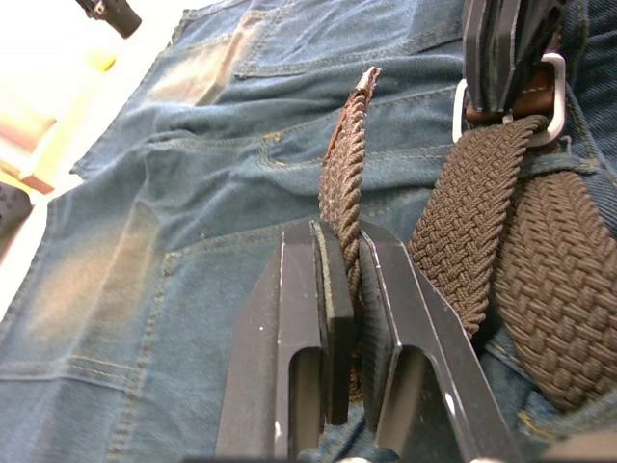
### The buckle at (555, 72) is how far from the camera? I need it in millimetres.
153 millimetres

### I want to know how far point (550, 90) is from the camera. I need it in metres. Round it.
0.15 metres

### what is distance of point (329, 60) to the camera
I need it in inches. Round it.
12 inches

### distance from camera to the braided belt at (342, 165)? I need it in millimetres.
94 millimetres

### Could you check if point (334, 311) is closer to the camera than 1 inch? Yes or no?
no

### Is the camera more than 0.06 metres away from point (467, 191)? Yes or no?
yes

